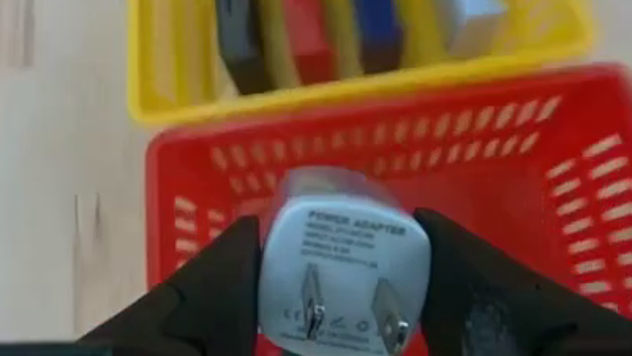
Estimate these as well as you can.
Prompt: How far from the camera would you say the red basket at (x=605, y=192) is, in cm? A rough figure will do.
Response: 17 cm

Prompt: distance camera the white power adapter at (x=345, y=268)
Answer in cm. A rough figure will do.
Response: 9 cm

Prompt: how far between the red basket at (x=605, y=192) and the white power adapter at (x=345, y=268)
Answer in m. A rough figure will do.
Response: 0.12 m

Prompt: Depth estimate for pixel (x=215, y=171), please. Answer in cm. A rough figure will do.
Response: 19 cm

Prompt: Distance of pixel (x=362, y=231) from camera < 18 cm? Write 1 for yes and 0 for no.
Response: 1

